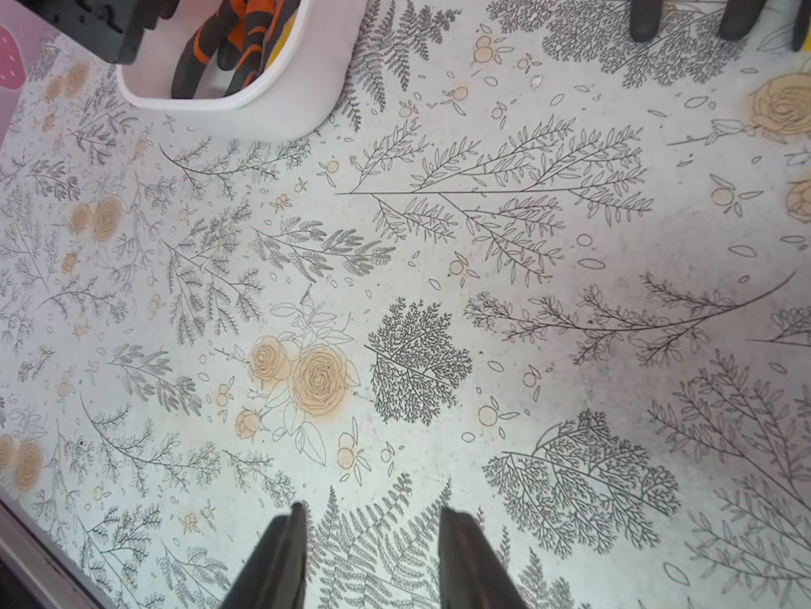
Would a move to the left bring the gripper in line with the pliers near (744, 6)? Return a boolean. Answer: false
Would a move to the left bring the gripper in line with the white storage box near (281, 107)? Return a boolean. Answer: true
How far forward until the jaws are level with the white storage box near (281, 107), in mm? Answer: The gripper's remaining advance to be level with the white storage box near (281, 107) is 224 mm.
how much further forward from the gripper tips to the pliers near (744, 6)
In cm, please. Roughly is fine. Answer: Only counting the approach direction, the pliers near (744, 6) is forward of the fingertip plane by 16 cm.
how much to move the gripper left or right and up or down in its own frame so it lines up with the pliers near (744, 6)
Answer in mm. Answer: Aligning the claw with the pliers near (744, 6) in the gripper frame takes 162 mm to the right and 106 mm up.
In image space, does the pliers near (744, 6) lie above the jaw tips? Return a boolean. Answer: True.
